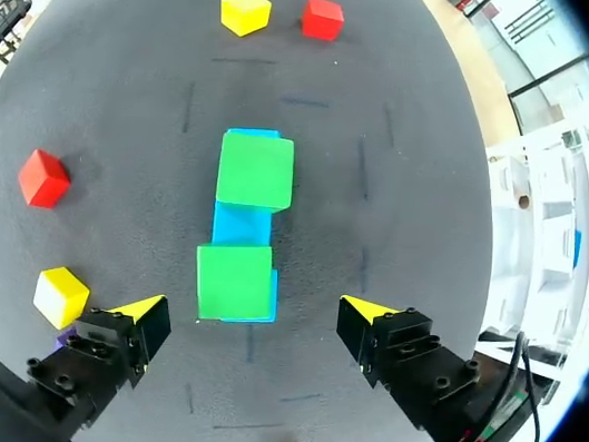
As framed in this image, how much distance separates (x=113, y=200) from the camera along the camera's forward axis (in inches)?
4.87

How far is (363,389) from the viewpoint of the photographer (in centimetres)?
16.1

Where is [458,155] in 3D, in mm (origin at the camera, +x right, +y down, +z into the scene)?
(177, -67, 200)

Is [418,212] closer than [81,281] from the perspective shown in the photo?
No

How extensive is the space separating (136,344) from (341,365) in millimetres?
151

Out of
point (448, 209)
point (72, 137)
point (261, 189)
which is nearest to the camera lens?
point (261, 189)

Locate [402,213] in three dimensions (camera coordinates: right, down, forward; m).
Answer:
(0.087, -0.006, 0.175)

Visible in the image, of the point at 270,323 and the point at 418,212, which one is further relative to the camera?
the point at 418,212

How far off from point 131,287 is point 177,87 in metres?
0.148

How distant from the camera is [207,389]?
13.2 centimetres

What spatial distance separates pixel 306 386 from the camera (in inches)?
5.89

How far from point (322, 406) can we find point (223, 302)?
0.150m

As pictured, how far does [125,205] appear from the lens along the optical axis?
126mm

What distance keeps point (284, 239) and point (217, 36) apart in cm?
17.9

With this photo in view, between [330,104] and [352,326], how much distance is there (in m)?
0.154

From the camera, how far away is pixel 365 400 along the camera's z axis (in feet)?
0.531

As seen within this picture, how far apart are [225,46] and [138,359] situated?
214mm

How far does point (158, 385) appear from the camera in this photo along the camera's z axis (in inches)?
4.81

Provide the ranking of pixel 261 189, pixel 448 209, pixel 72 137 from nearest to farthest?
pixel 261 189 → pixel 72 137 → pixel 448 209

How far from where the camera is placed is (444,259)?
0.186 m

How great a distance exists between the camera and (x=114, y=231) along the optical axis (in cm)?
12.3

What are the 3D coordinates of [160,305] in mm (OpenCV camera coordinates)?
(-56, 37, 85)
